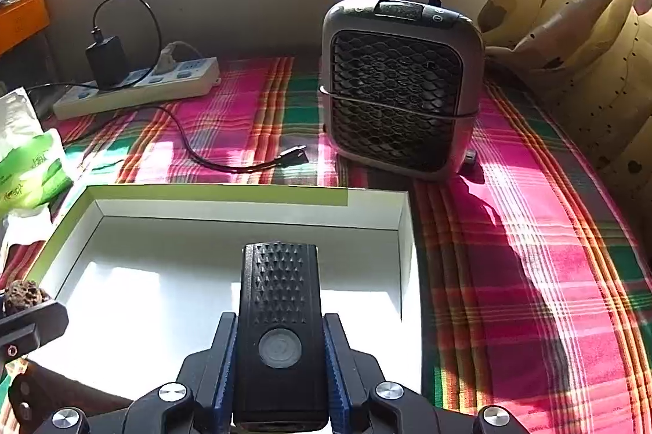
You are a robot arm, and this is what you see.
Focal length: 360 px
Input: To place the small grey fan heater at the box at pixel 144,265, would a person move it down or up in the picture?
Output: down
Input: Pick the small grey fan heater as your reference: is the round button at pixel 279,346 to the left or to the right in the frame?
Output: left
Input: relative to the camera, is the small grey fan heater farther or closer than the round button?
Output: farther
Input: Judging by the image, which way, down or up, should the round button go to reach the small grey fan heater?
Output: up
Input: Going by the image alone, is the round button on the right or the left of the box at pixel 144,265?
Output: right
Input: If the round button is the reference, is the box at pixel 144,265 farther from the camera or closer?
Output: farther
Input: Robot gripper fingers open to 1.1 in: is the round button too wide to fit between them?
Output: no
